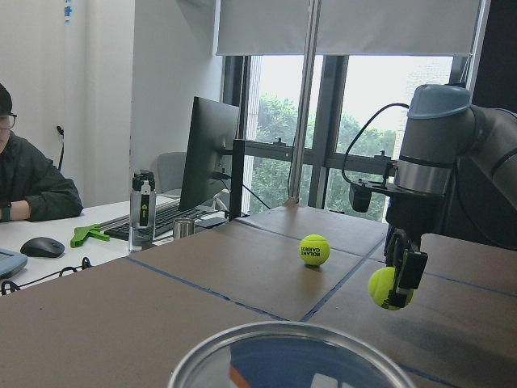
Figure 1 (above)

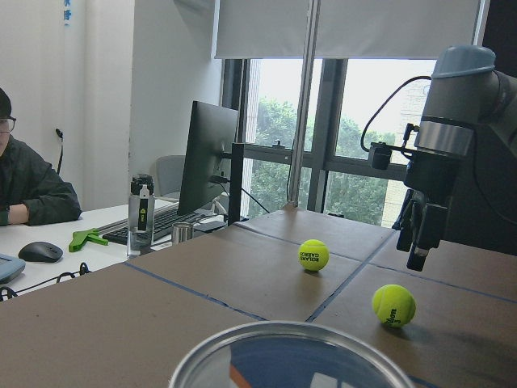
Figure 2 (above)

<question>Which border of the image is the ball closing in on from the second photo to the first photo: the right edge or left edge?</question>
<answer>left edge</answer>
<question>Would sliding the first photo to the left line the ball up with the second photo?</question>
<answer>no</answer>
